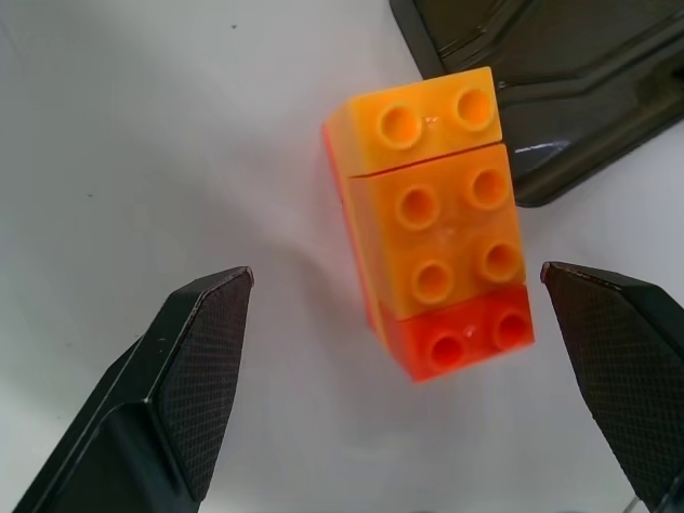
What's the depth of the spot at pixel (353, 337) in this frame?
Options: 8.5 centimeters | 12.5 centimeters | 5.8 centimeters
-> 12.5 centimeters
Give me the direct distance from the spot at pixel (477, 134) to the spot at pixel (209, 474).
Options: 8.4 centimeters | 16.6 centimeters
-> 8.4 centimeters
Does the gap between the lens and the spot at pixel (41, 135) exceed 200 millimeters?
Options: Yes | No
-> No
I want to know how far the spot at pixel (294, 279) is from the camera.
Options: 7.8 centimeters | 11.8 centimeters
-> 11.8 centimeters
